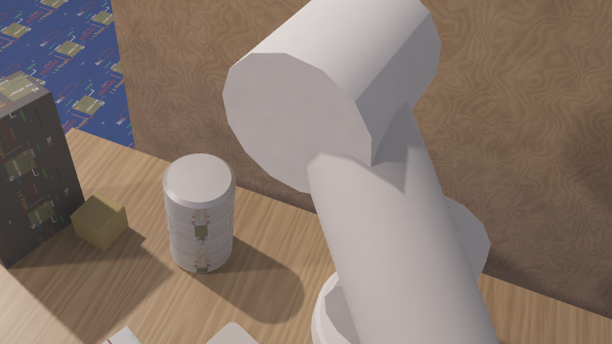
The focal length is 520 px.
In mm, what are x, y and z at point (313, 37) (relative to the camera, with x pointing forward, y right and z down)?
(290, 4, -76)

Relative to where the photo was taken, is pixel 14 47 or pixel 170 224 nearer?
pixel 170 224

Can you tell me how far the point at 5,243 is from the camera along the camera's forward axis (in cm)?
49.8

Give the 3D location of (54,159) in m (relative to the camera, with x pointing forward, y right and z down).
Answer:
(0.492, -0.239, -0.012)

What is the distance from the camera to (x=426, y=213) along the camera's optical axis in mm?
298

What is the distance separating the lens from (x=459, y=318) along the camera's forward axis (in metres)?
0.288

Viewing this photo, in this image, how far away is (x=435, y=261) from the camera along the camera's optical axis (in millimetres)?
292

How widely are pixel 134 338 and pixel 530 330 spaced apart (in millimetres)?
405

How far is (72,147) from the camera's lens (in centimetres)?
63.3

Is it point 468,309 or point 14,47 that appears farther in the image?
point 14,47

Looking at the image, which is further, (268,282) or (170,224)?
(268,282)

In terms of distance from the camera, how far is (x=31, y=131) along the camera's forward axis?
17.74 inches

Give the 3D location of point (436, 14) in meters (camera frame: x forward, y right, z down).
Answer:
(0.535, 0.134, -0.163)

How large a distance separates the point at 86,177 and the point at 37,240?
0.324 ft

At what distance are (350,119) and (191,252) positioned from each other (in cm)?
28.8

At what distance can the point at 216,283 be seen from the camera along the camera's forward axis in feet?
1.777

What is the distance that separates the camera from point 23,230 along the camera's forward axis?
0.509 meters

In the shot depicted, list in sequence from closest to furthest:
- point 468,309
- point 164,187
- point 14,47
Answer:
point 468,309
point 164,187
point 14,47

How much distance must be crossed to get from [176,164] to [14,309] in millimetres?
212

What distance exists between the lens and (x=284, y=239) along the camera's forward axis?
1.929ft

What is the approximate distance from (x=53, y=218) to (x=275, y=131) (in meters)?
0.332

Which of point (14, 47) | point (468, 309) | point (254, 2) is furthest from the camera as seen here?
point (14, 47)

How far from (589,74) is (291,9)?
322 mm
